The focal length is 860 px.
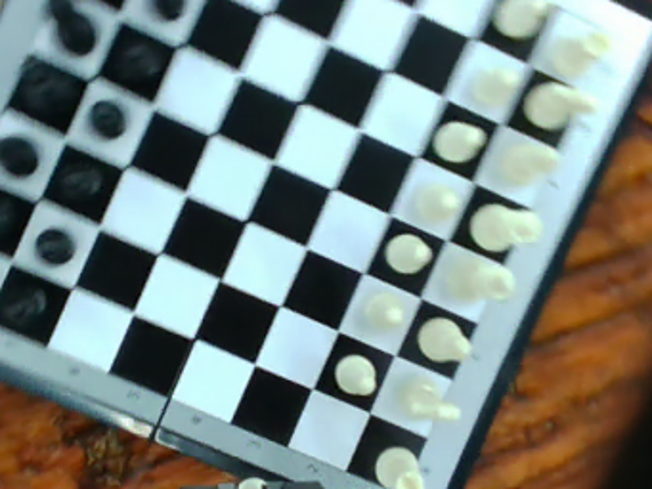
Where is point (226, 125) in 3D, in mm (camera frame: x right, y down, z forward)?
(-34, -41, 299)

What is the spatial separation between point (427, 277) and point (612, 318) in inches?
3.11

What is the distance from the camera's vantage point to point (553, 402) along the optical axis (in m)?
0.335

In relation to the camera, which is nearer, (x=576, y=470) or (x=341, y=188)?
(x=341, y=188)

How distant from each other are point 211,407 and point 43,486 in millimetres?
70

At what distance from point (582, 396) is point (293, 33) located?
173mm

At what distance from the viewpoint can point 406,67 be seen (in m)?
0.308

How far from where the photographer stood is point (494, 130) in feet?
1.024

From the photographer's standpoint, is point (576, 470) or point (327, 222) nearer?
point (327, 222)

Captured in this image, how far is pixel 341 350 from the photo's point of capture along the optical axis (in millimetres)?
306

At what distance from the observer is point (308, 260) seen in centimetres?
30.4

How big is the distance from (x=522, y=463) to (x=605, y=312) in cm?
6.5

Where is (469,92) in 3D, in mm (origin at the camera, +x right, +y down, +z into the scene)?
(50, -53, 311)

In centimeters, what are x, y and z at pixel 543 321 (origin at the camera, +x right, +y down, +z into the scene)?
(8.2, 2.9, 33.3)

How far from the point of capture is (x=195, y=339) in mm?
299

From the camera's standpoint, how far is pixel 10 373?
0.290 m

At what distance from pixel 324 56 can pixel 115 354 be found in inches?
4.99

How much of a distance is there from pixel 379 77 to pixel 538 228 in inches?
3.07

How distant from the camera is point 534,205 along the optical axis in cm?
31.5

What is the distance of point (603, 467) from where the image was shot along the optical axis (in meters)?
0.338
